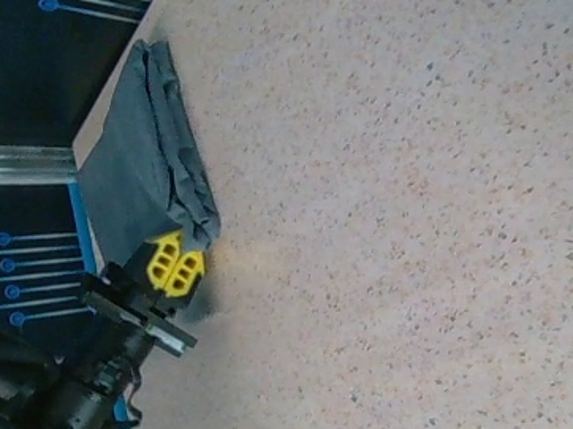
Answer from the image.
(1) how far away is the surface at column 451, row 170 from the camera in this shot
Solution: roughly 338mm
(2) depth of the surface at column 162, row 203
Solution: roughly 578mm
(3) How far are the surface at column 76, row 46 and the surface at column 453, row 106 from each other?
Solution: roughly 494mm
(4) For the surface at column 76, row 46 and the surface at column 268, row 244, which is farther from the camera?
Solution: the surface at column 76, row 46
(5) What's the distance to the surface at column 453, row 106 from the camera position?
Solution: roughly 337mm
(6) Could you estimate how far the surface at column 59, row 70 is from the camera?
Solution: roughly 737mm
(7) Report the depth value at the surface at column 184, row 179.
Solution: roughly 561mm
